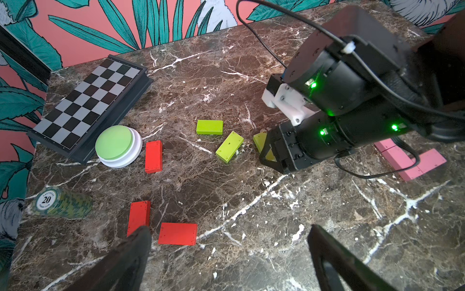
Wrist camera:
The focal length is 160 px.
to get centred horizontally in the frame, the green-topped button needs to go right.
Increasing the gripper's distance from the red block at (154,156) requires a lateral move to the right.
